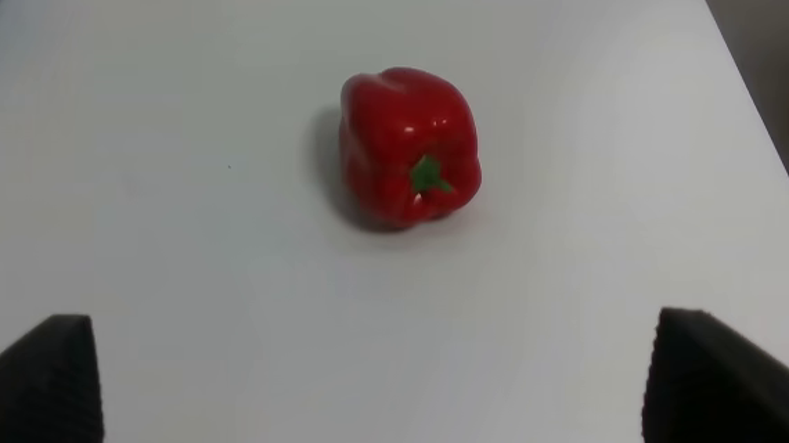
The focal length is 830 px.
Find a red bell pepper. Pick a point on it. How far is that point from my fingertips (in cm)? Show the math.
Where the fingertips would meet: at (389, 380), depth ≈ 12.0 cm
Red bell pepper: at (407, 136), depth ≈ 42.9 cm
Forward = object depth − fingertip depth = 42.9 − 12.0 = 30.9 cm
Right of the fingertips ≈ 2.2 cm
Down from the fingertips ≈ -4.6 cm
Straight-line distance = √(forward² + right² + down²) = √(30.9² + 2.2² + (-4.6)²) = 31.3 cm
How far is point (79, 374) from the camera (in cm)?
11.0
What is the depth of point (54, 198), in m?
0.478
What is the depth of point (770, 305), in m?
0.432
